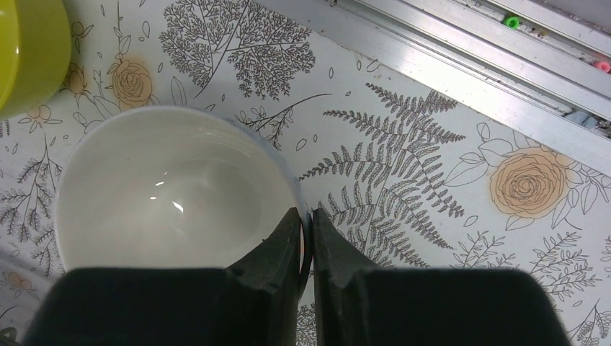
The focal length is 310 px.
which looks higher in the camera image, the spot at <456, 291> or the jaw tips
In the camera image, the jaw tips appear higher than the spot at <456, 291>.

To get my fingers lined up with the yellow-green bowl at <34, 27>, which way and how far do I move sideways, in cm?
To line the gripper up with the yellow-green bowl at <34, 27>, it needs to move 12.7 cm left.

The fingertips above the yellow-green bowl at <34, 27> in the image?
No.

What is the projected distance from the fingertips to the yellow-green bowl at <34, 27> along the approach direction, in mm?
The along-axis distance from the fingertips to the yellow-green bowl at <34, 27> works out to 65 mm.

